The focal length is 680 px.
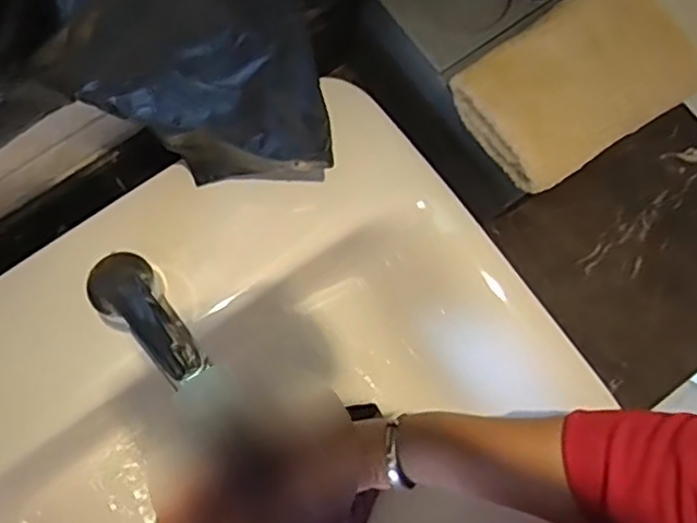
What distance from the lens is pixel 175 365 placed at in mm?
449

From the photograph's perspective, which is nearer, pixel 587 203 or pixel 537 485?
pixel 537 485

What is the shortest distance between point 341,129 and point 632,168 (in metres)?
0.333

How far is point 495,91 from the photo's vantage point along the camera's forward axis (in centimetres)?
53.4

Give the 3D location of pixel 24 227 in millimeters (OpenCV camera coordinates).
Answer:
(-280, -29, 562)

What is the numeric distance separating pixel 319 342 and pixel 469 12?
1.074 ft

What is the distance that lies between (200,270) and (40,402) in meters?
0.175

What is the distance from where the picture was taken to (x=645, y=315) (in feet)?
2.305

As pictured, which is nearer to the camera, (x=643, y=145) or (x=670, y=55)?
(x=670, y=55)

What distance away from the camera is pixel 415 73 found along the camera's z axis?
0.615 m

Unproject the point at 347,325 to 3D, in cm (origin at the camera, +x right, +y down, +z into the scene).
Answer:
(-0.2, 6.0, 63.8)

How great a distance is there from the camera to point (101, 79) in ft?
1.375

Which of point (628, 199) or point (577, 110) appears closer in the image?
point (577, 110)

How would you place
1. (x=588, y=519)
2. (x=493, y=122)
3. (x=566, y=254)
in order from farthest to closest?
(x=566, y=254), (x=493, y=122), (x=588, y=519)

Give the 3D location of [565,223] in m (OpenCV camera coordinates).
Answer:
(0.218, -0.039, 0.710)

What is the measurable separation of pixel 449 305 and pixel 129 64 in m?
0.342

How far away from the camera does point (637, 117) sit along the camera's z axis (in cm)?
57.3

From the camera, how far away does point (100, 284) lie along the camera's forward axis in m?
0.442

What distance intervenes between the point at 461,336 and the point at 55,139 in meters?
0.381

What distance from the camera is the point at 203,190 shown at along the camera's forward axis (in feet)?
1.865

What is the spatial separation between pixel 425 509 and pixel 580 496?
8.73 inches

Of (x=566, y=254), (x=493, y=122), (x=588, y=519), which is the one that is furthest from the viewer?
(x=566, y=254)

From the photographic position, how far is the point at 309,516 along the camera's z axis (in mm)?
507
